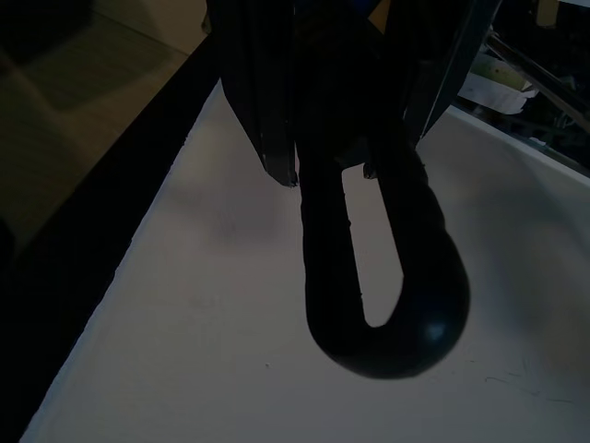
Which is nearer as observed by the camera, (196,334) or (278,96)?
(278,96)

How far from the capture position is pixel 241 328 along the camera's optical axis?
20.0 cm

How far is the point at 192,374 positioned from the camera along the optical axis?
17.3 centimetres

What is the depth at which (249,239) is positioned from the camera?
0.243 m

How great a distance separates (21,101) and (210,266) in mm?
898

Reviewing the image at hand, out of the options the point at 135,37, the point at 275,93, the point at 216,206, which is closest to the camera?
the point at 275,93

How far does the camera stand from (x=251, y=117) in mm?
73

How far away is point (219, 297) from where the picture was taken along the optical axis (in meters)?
0.206

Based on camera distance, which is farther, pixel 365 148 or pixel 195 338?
pixel 195 338

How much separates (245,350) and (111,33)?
0.878 meters

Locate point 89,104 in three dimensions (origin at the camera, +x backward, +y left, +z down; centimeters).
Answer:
(-83.5, 48.0, -28.3)

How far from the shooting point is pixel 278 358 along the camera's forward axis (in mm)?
198

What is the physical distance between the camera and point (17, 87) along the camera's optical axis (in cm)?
81.9

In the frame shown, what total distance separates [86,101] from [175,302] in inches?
32.84

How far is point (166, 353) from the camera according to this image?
174mm

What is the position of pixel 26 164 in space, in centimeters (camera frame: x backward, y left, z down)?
(-84.8, 63.9, -14.6)

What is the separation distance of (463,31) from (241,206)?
0.207 metres

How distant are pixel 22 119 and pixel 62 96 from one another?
112 mm

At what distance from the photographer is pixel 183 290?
19.9cm

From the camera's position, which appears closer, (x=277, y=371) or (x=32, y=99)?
(x=277, y=371)

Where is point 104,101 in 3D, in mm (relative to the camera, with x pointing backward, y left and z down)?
(-836, 445, -292)

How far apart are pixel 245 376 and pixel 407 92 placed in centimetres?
16.0

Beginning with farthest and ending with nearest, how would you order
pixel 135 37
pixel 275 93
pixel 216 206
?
1. pixel 135 37
2. pixel 216 206
3. pixel 275 93
